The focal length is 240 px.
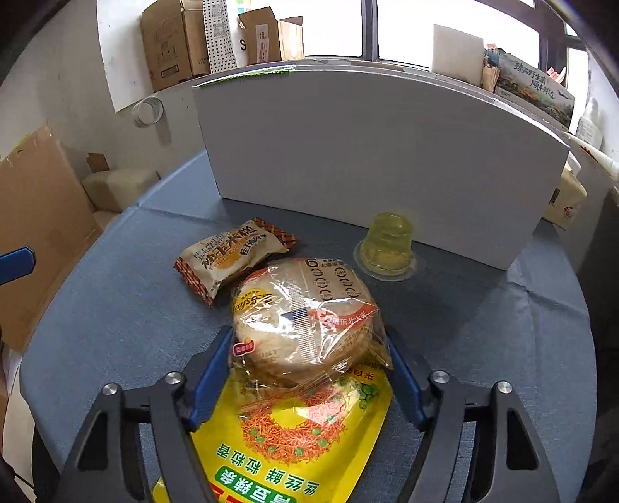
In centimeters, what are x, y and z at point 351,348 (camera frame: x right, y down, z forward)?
(2.1, 3.5, 10.0)

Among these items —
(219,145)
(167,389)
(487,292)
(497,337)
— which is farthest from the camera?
(219,145)

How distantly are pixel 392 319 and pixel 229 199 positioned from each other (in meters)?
0.188

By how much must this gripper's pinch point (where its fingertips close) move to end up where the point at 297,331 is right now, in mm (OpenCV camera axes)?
(-4, -8, -25)

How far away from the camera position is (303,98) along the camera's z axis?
0.124m

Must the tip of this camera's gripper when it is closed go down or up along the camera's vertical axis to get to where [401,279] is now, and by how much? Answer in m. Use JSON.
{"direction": "up", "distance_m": 0.029}

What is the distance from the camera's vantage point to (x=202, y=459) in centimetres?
7.6

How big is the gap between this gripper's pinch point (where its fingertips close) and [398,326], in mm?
55

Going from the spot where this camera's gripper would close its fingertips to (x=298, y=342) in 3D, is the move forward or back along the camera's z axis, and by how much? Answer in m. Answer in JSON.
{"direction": "back", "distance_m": 0.028}

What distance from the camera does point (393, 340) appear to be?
3.82 inches

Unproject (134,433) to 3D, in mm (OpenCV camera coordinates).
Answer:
(-61, 59, 52)

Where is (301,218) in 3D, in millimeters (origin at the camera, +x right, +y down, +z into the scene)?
(-3, -42, 199)

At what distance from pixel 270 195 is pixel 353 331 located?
0.145 metres

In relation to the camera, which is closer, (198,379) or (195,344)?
(198,379)

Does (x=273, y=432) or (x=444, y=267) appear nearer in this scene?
(x=273, y=432)

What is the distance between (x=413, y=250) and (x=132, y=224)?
28.9cm

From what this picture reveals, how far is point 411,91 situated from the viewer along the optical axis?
9.6 centimetres

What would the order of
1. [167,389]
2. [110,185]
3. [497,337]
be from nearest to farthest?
[167,389] < [497,337] < [110,185]

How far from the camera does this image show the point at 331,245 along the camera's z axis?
0.579 ft

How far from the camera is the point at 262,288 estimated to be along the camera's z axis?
0.123 meters

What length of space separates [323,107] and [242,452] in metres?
0.191

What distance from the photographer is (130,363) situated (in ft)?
0.391

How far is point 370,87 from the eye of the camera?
0.341ft

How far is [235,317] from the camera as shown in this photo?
0.115m

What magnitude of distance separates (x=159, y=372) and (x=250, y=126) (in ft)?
0.598

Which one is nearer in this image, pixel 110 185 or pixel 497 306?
pixel 497 306

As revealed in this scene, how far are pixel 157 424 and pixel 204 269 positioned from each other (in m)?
0.108
